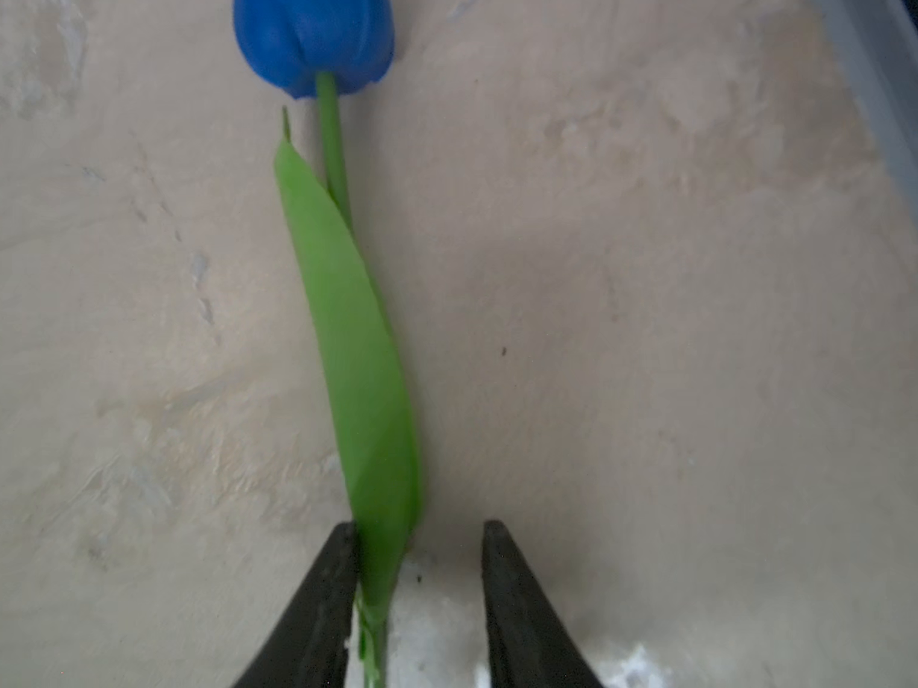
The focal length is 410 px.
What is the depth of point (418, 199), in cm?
10.6
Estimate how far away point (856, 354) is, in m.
0.091
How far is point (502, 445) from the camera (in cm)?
10.0
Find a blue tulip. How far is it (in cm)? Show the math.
Position in the image: (308, 41)
Edges: (235, 31), (393, 31)
Size in the image = 393 - 235 = 158 px
Real size: about 3.6 cm
Depth = focal length * real size / size in the image = 410 * 3.6 / 158 = 9.3 cm
